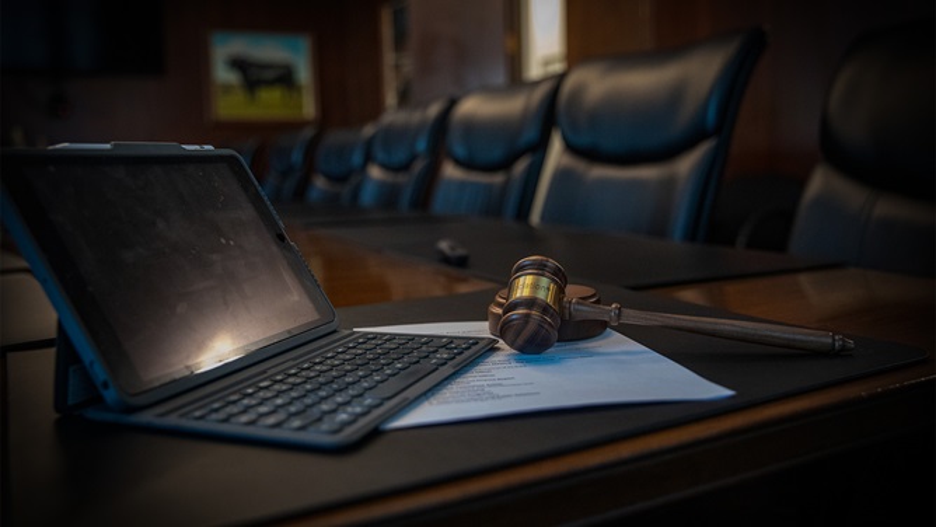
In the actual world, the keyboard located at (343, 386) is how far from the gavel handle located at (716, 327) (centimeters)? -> roughly 23 cm
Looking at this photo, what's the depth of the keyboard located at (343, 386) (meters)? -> It's roughly 0.66 m from the lens.
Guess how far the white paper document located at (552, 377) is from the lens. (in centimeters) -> Depth: 70 cm.
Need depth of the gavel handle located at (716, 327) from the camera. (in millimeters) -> About 746 mm from the camera.
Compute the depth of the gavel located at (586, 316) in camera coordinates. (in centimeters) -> Depth: 77 cm.
